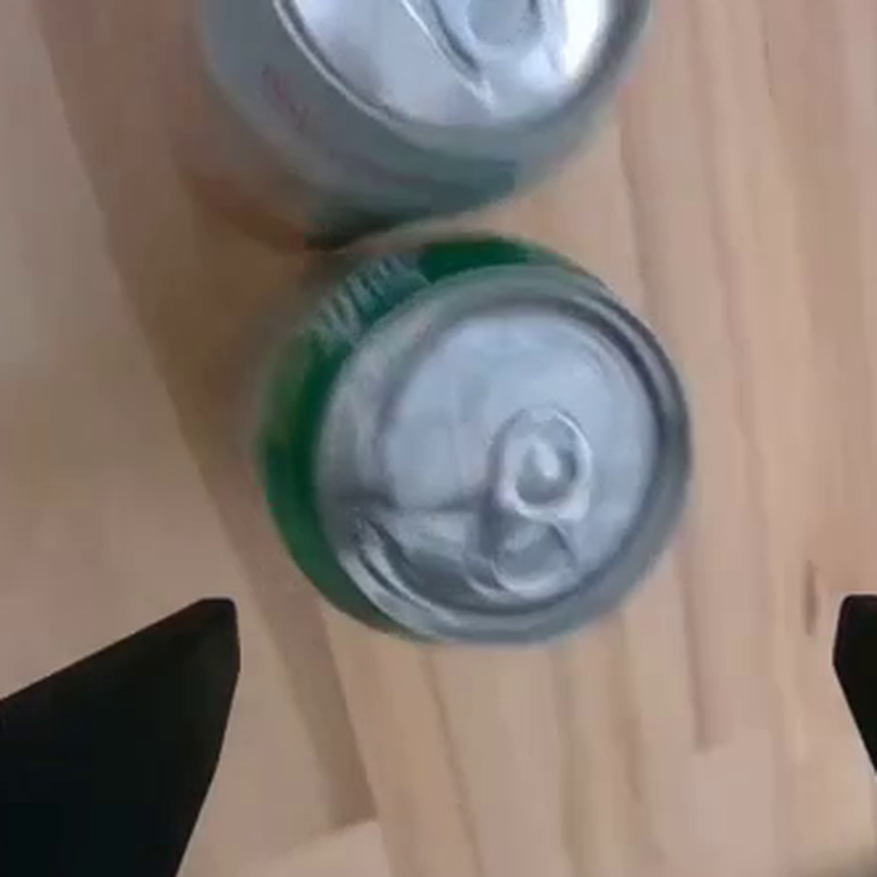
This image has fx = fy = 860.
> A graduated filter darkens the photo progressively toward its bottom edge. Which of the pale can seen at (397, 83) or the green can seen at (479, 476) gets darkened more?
the green can
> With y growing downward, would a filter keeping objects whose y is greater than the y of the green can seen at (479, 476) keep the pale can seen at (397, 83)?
no
